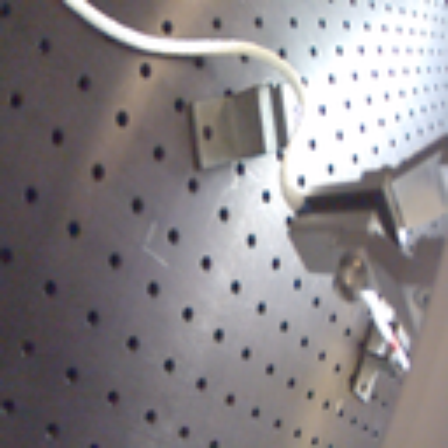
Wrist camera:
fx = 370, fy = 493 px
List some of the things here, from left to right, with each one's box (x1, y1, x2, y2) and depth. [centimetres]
white cable: [63, 0, 304, 116], 18.3 cm
metal bracket: [189, 84, 294, 168], 19.7 cm
metal bracket: [354, 322, 388, 402], 30.3 cm

